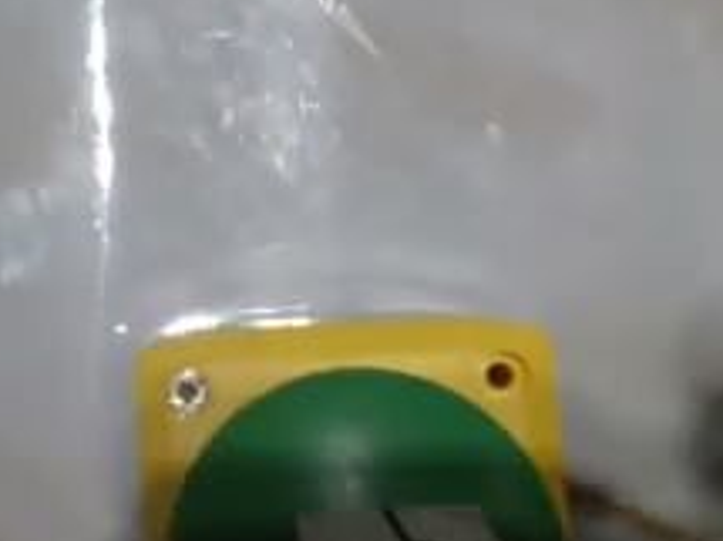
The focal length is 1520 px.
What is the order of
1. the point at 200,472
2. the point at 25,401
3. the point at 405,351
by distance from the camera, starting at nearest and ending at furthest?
the point at 200,472
the point at 405,351
the point at 25,401

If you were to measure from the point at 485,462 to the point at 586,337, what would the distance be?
3.72 inches

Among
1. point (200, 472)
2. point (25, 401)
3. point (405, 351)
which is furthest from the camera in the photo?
point (25, 401)

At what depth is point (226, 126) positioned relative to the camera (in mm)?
321

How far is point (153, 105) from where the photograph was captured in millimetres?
319

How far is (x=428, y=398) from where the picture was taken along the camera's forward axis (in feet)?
0.787

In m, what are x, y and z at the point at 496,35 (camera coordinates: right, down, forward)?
(0.028, -0.050, 0.327)

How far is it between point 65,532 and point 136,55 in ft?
0.334

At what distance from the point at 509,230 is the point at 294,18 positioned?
63 mm

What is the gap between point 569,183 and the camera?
1.078 feet

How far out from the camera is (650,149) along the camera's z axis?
0.331 metres

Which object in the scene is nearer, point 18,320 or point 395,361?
point 395,361

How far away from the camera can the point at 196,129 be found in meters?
0.320

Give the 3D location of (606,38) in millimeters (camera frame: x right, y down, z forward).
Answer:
(51, -49, 330)

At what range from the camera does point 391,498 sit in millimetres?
236

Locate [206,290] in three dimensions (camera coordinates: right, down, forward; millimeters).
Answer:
(-32, 4, 320)

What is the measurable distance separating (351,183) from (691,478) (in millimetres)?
92

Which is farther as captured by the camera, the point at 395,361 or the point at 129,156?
the point at 129,156

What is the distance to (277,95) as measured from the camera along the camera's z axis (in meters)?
0.322

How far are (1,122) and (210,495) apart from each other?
0.382ft

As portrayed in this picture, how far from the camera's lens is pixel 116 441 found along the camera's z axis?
0.317 m

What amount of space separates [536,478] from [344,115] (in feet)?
0.358

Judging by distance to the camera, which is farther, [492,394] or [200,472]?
[492,394]
